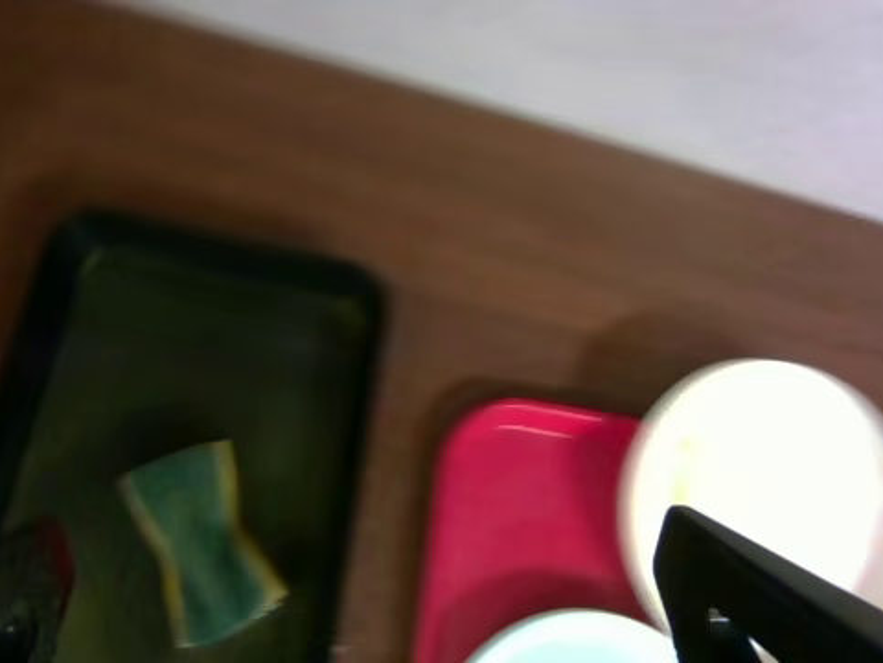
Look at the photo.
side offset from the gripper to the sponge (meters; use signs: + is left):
0.071
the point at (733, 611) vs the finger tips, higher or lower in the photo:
lower
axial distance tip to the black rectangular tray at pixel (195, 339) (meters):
0.244
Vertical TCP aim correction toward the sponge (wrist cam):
down
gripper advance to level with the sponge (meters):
0.141
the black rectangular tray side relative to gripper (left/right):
left
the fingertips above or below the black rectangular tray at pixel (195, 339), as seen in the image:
below
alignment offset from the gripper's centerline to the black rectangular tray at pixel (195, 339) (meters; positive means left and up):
0.101, -0.087
